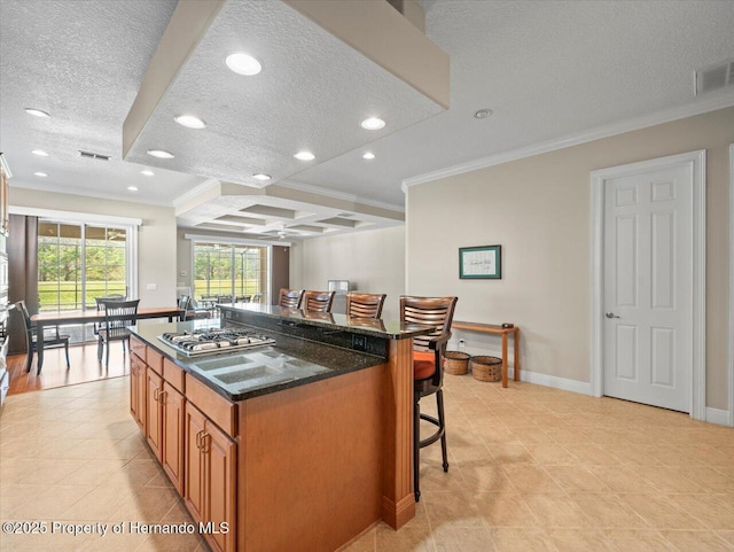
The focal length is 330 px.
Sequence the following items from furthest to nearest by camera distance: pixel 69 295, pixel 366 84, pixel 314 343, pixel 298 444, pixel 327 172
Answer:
pixel 69 295
pixel 327 172
pixel 314 343
pixel 366 84
pixel 298 444

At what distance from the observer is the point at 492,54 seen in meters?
2.25

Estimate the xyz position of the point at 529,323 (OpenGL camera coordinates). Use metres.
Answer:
(1.94, -0.56, -3.93)

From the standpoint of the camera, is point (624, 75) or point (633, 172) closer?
point (624, 75)

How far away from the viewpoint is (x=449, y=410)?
3158 mm

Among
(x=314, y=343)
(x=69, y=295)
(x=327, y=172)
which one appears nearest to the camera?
(x=314, y=343)

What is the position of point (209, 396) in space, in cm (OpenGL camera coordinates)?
(-69, -53, -143)

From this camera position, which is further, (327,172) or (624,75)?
(327,172)

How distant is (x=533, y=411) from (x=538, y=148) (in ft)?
9.46

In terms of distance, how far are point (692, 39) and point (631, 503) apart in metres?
2.89

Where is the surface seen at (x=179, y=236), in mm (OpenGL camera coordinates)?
(-5092, 1059, -8898)

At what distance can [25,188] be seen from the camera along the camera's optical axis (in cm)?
529

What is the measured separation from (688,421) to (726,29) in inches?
118

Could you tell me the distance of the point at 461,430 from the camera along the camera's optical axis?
2.76 metres

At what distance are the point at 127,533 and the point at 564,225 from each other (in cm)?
441

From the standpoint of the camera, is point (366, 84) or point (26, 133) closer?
point (366, 84)

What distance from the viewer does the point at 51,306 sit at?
235 inches

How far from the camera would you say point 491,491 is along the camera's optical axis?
1993 millimetres

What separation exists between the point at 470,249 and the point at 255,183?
2836 mm

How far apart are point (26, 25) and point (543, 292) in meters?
4.76

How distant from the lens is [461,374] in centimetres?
424

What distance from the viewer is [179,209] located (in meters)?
6.42

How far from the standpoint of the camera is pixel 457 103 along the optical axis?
2914 millimetres
